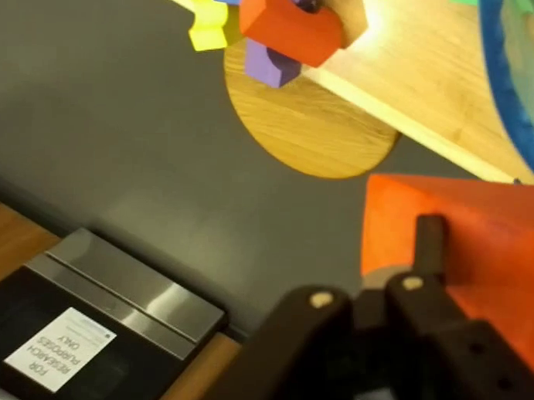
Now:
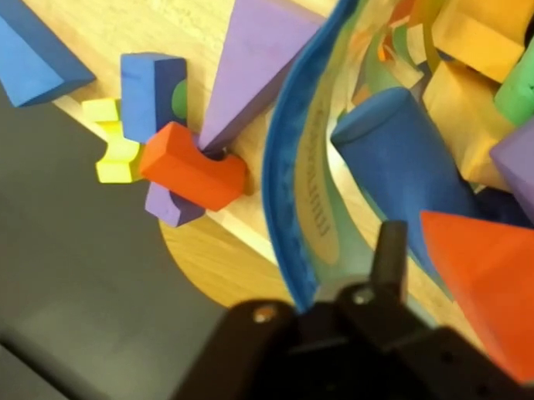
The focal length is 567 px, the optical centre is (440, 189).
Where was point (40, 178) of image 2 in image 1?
[92, 73]
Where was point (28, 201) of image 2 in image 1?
[86, 97]
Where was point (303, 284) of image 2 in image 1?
[508, 93]
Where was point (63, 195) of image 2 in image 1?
[118, 88]
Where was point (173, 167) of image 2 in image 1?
[272, 23]
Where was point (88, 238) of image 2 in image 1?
[150, 128]
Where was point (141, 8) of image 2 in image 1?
out of view
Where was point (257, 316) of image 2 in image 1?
on the gripper
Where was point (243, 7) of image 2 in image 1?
out of view
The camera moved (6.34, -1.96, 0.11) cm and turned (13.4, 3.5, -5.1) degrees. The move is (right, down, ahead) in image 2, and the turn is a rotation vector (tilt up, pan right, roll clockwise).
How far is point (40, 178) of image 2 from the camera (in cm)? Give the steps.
Match in image 1: (92, 73)
Lens distortion: small
Without the rotation = (92, 73) rotated by (-13.4, -3.5, 5.1) degrees = (59, 173)
Shift in x = 59 - 40 = 19 px
Pixels from centre = 59 - 440 = -381 px
Depth = (focal length * move right - pixels from centre * move ahead) / shift = (567 * 6.34 - (-381) * 0.11) / 19 = (3594.78 - (-41.91)) / 19 = 3636.69 / 19 = 191.4 cm
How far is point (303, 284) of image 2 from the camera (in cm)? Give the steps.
Match in image 1: (508, 93)
Lens distortion: small
Without the rotation = (508, 93) rotated by (-13.4, -3.5, 5.1) degrees = (475, 231)
Shift in x = 475 - 303 = 172 px
Pixels from centre = 475 - 440 = 35 px
Depth = (focal length * move right - pixels from centre * move ahead) / shift = (567 * 6.34 - 35 * 0.11) / 172 = (3594.78 - 3.85) / 172 = 3590.93 / 172 = 20.9 cm
